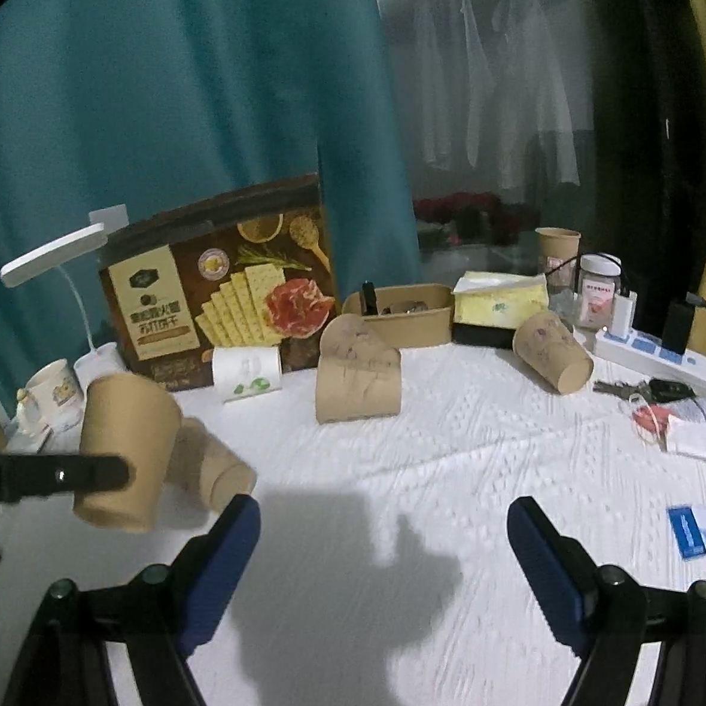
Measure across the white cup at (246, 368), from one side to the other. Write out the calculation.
Actual size ≈ 6.1 cm
Edge pixels: (245, 347), (248, 396)
Size in the image = sqrt((248 - 245)^2 + (396 - 347)^2) = 49 px
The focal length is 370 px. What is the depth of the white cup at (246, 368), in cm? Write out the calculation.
Distance = focal length * actual size / size in the image = 370 * 6.1 / 49 = 46.1 cm
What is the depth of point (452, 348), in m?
0.497
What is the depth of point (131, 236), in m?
0.361
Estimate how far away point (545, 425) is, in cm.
34.6
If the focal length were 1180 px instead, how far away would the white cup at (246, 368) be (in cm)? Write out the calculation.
Distance = focal length * actual size / size in the image = 1180 * 6.1 / 49 = 146.9 cm
